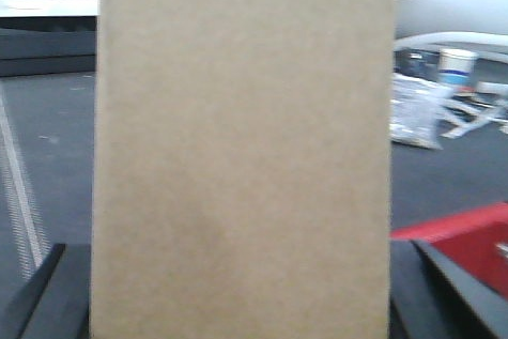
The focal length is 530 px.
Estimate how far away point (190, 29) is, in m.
0.086
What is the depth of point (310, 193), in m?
0.088
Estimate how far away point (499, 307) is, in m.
0.083
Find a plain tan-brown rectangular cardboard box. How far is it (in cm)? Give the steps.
Pixel: (248, 4)
Endpoints: (96, 147), (388, 151)
Size in pixels = sqrt((388 - 96)**2 + (151 - 147)**2) = 292 px
Physical size ~ 4.9 cm
Distance = focal length * physical size / size in pixels = 530 * 4.9 / 292 = 8.9 cm
